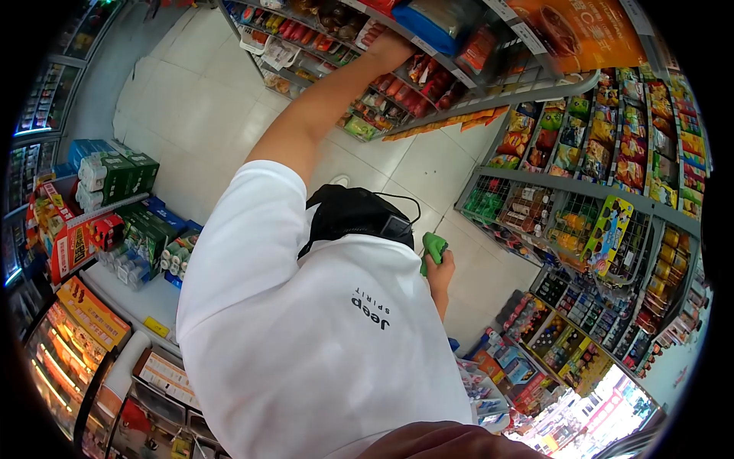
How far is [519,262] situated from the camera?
1848 mm

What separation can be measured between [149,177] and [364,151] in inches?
58.00

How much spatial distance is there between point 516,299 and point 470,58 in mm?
2373

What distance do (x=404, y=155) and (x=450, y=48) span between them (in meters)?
1.16

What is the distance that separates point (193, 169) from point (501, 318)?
3001mm

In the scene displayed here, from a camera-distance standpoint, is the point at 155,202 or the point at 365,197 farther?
the point at 155,202

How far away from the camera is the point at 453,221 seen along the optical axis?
5.439 ft

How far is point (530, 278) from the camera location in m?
2.00

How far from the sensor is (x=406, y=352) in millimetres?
211

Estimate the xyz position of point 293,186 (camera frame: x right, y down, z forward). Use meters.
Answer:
(-0.068, -0.046, 0.229)

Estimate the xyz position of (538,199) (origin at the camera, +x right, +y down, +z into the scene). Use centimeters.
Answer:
(91.9, -17.0, 95.0)

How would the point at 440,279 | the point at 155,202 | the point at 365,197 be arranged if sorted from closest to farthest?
1. the point at 365,197
2. the point at 440,279
3. the point at 155,202

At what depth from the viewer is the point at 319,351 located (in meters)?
0.15

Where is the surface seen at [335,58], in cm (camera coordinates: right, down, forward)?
(-7.6, -50.8, 54.8)

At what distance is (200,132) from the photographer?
1.21m

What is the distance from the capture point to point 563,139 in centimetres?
91.6

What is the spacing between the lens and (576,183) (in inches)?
30.13

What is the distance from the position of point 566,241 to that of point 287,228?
1071 millimetres

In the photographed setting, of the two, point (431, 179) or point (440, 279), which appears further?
point (431, 179)

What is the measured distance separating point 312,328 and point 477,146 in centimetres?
171.1

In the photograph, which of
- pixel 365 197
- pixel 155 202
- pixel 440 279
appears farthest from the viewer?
pixel 155 202

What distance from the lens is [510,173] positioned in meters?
1.22
